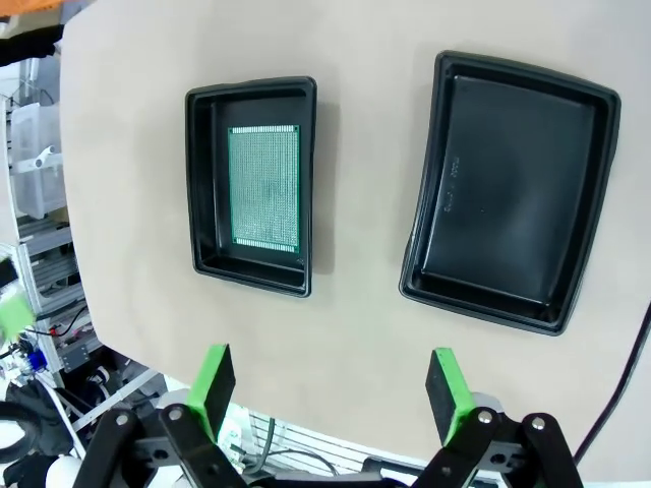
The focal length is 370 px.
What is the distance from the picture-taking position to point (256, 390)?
436 mm

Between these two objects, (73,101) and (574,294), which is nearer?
(574,294)

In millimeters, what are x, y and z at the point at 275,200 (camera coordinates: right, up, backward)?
(-47, 50, -342)

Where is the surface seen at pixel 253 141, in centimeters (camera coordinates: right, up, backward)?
(-6.8, 10.7, -33.3)

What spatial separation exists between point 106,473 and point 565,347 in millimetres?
333

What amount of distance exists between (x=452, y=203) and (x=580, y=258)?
111 millimetres

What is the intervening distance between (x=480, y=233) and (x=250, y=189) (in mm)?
217

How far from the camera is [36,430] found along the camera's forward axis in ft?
3.672

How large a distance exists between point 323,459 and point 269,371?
339 millimetres

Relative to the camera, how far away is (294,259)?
1.151 feet

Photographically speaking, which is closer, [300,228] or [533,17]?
[533,17]

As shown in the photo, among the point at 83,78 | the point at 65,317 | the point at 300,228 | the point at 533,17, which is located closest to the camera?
the point at 533,17

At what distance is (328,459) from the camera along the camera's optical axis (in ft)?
2.047

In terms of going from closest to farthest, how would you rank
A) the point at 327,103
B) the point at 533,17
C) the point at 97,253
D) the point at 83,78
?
1. the point at 533,17
2. the point at 327,103
3. the point at 83,78
4. the point at 97,253

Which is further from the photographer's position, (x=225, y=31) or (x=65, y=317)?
(x=65, y=317)

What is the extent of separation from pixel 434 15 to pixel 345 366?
33.9 centimetres

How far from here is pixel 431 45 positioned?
245mm

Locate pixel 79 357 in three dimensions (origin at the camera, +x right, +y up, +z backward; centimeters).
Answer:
(-114.8, -48.5, -138.7)

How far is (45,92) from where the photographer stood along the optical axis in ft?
5.992

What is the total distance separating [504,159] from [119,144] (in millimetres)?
450

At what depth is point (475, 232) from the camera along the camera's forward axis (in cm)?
27.4

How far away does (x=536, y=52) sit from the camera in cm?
21.3

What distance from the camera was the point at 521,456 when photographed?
0.090m
